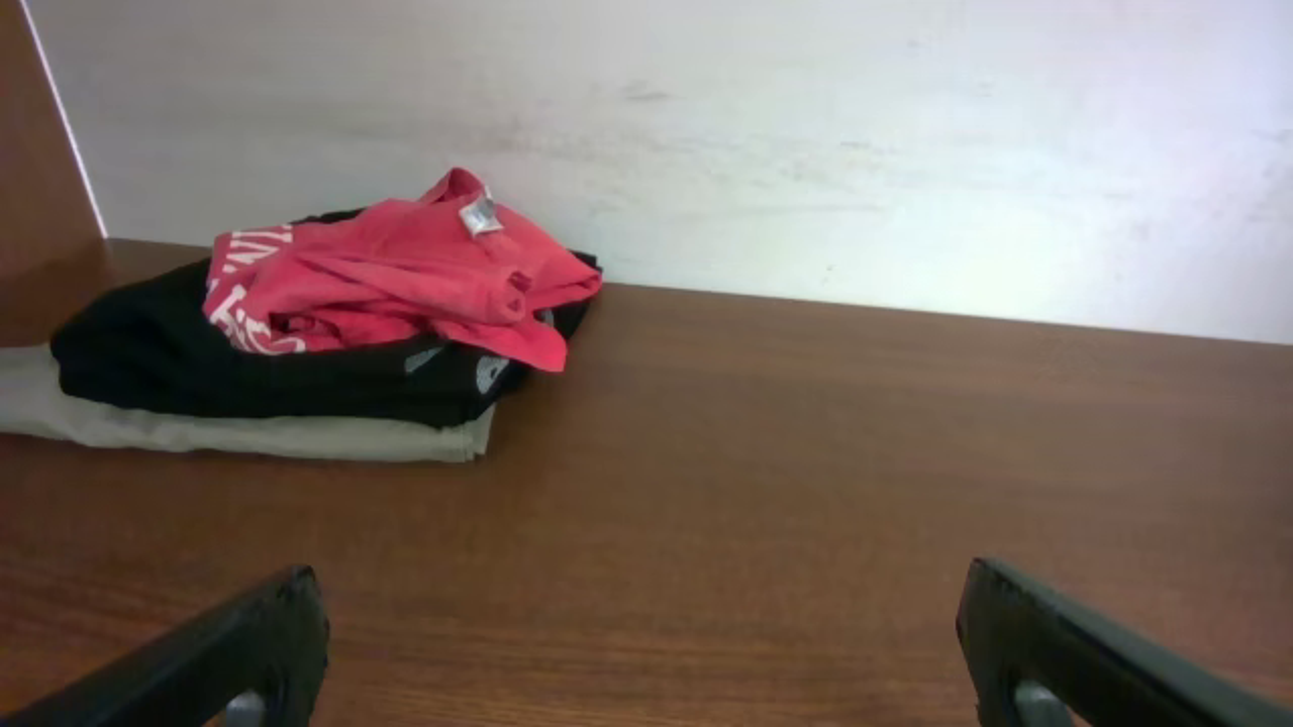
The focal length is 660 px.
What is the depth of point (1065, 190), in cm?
56.8
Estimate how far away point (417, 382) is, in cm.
36.6
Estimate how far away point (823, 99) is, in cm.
54.6
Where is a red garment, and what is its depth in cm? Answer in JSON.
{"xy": [384, 275], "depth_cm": 40.0}
